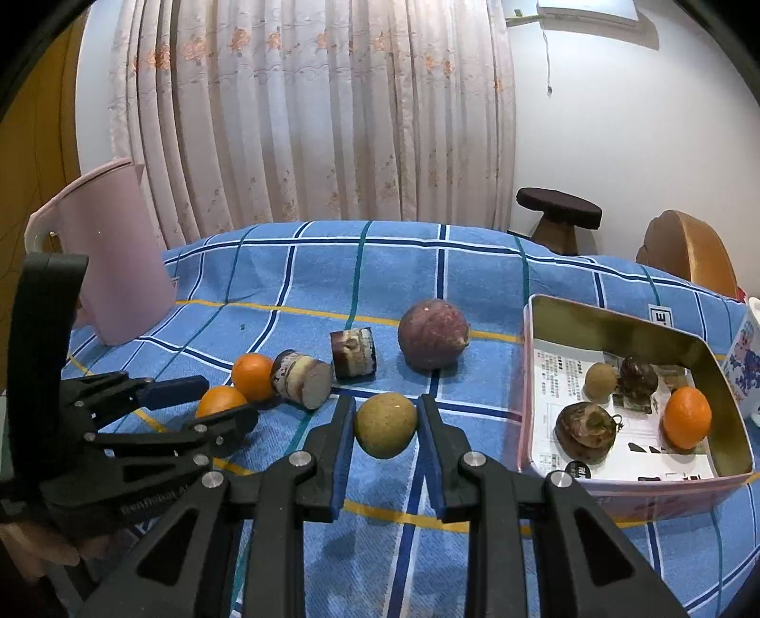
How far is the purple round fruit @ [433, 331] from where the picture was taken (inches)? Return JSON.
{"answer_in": 7.5}

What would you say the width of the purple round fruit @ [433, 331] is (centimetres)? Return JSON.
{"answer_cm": 5.0}

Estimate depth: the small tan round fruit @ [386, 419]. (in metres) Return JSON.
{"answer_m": 0.108}

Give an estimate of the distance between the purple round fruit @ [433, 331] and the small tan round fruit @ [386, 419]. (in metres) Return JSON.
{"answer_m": 0.094}

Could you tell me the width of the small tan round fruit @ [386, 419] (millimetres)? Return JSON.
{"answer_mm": 27}

